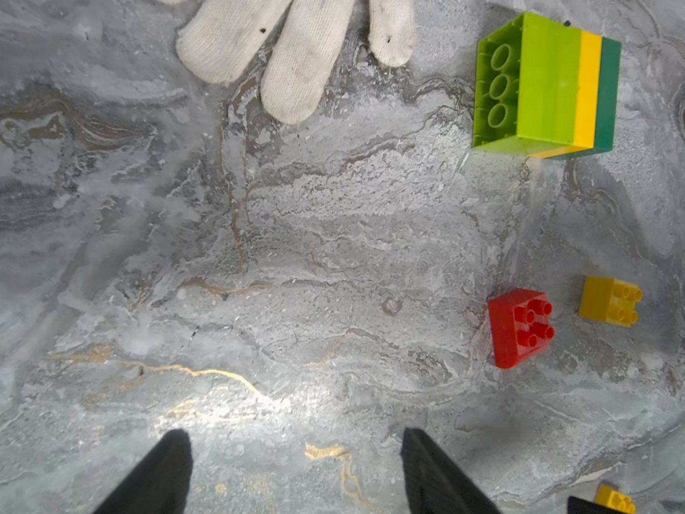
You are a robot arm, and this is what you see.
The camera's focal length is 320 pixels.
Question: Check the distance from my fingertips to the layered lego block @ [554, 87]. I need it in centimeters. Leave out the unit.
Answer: 23.7

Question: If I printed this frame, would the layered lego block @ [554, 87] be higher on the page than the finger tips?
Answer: yes

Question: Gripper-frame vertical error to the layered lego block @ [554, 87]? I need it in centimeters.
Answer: 9.0 up

